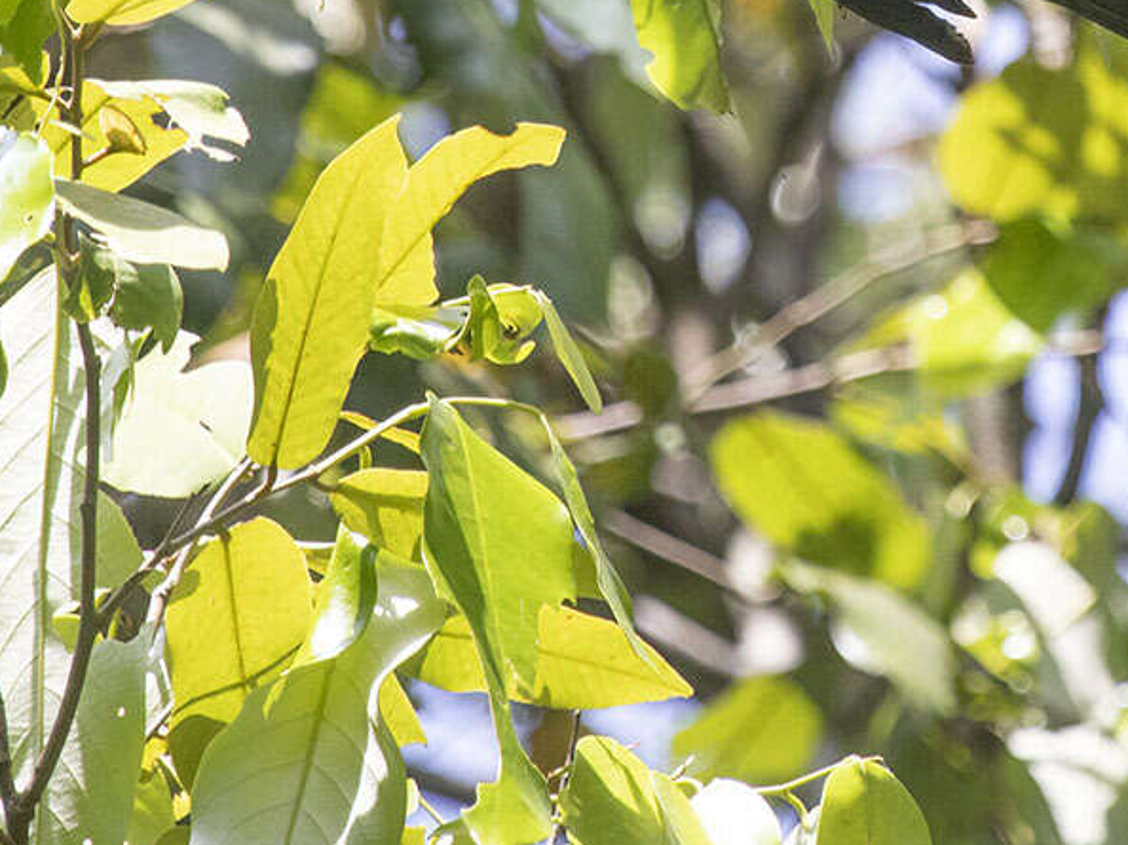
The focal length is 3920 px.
camera range to the yellow leaf at (321, 300):
97.9 cm
depth order the spot at (263, 67) vs the spot at (373, 640) - farther:
The spot at (263, 67)
3D dist the spot at (373, 640) to the yellow leaf at (321, 300):
8.5 cm
camera depth of the spot at (232, 606):
99.5 cm
the spot at (509, 532) depth (from camera):
94.3 cm
the spot at (509, 532) / the spot at (232, 606) distance:
9.6 cm
